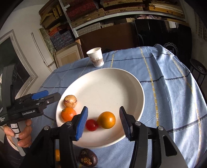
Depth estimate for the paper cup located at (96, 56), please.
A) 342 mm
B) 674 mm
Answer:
A)
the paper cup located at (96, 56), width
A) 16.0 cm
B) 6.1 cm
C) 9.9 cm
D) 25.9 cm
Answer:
B)
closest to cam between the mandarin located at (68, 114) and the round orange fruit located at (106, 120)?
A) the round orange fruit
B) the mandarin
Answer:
A)
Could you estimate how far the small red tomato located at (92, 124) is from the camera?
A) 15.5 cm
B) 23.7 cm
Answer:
A)
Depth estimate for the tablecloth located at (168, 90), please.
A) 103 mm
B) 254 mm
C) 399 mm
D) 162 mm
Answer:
D)
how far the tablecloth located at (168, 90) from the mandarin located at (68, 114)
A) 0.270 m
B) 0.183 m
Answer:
A)
